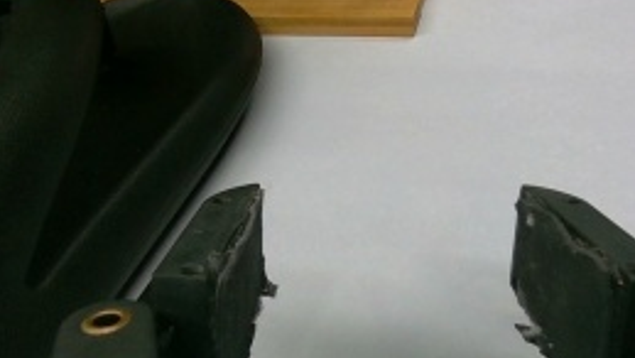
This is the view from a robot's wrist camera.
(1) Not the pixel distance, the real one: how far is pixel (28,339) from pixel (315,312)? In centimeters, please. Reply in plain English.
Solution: About 6.7 centimetres, straight-line.
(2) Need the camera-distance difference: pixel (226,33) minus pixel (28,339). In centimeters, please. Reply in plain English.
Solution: Pixel (226,33) sits 9.6 centimetres further back.
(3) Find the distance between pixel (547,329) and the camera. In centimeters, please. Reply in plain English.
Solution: About 8.8 centimetres.
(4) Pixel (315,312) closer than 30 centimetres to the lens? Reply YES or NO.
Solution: YES
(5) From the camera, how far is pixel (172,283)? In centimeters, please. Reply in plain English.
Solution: Looks like 6.9 centimetres.
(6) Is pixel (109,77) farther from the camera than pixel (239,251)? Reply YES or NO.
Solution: YES
